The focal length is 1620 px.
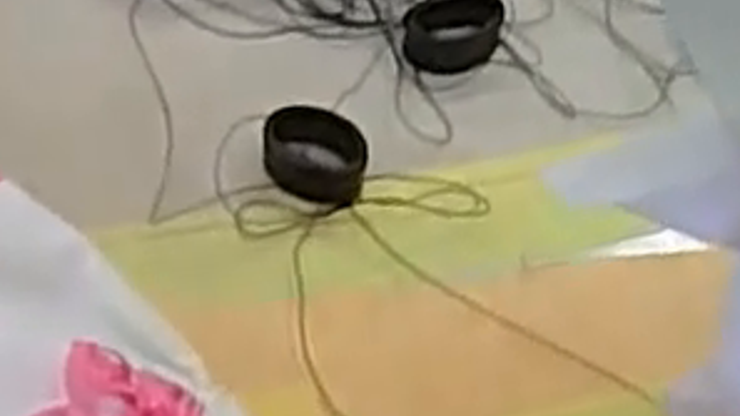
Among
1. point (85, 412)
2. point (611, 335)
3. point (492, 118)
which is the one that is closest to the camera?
point (85, 412)

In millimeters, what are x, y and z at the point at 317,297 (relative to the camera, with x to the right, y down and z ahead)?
(-9, 16, 296)

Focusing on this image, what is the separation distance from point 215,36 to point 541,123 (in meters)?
0.068

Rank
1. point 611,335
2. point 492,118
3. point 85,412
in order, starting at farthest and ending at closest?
point 492,118
point 611,335
point 85,412

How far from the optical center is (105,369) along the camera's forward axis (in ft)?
0.709

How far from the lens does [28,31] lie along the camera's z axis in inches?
12.63

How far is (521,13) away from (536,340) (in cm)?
7.9

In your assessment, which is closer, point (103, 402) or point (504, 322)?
point (103, 402)

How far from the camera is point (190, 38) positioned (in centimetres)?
32.7

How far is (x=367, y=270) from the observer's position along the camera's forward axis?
299mm

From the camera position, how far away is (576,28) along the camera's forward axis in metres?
0.337

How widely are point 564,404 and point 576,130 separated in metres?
0.063

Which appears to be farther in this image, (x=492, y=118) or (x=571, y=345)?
(x=492, y=118)

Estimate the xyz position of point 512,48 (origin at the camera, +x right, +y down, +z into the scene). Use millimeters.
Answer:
(29, -33, 331)

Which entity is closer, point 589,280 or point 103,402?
point 103,402

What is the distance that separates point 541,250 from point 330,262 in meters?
0.040

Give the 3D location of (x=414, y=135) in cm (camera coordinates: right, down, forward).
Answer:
(0.9, -1.4, 31.4)

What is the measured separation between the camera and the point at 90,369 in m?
0.215

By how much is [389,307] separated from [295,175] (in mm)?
31

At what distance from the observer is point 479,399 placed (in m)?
0.285

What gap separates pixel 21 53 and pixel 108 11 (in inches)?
0.80

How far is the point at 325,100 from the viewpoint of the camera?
30.8 centimetres

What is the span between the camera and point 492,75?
1.078ft
